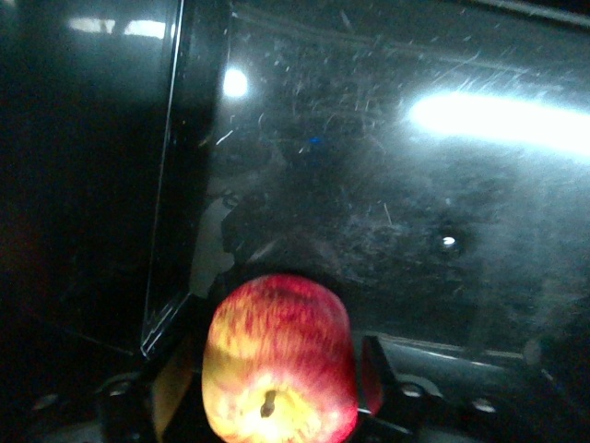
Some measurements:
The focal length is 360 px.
more remote of the spot at column 497, row 359 and the apple located at column 278, row 358: spot at column 497, row 359
est. distance the apple located at column 278, row 358 to the spot at column 214, row 60 (cm): 13.3
the spot at column 255, row 40 depth estimate (cm): 16.2
dist the spot at column 255, row 40 to the spot at column 453, row 69 (cm): 9.0
